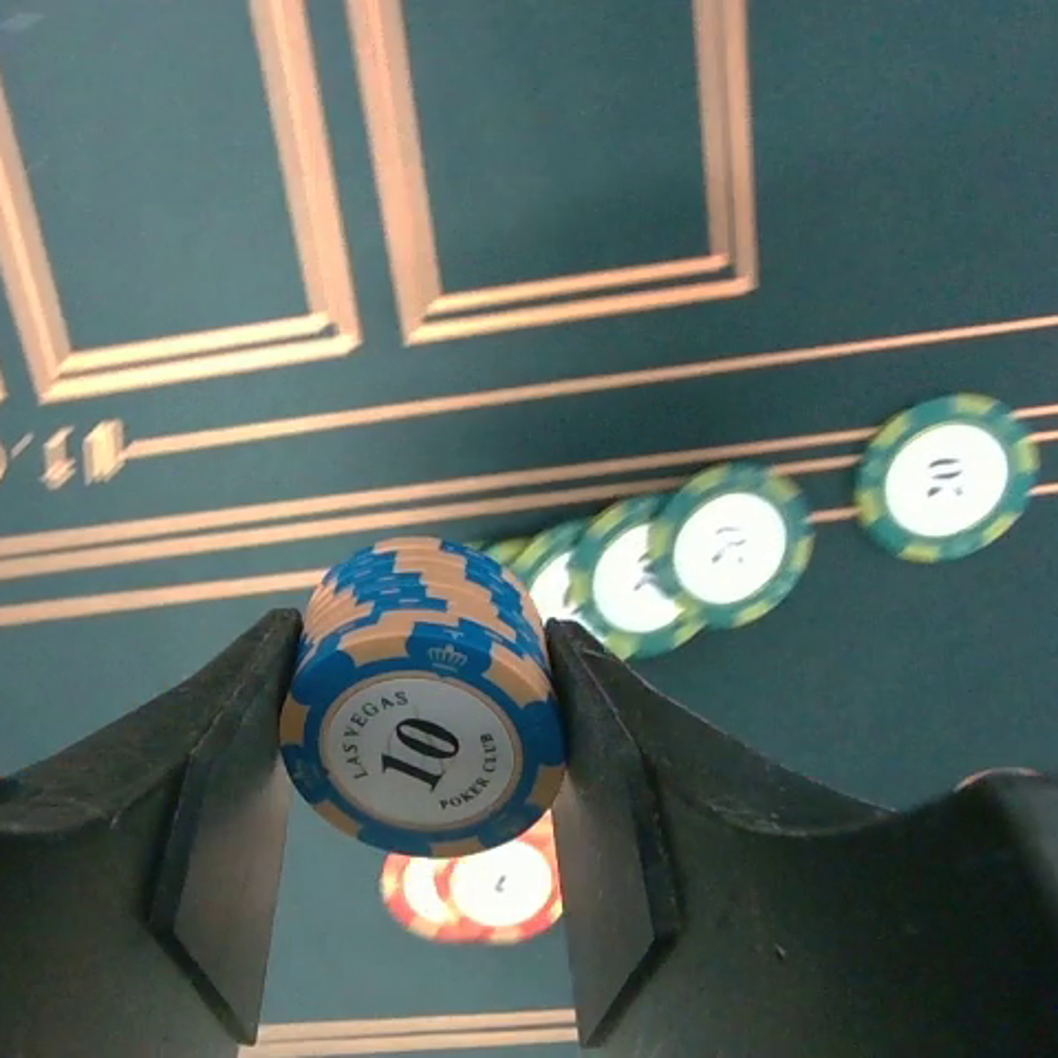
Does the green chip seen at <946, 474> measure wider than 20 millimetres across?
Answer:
yes
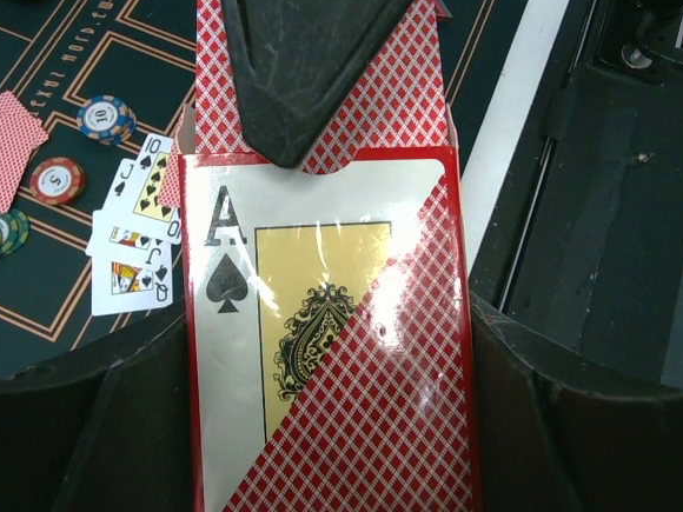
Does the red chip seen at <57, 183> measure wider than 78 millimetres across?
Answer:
no
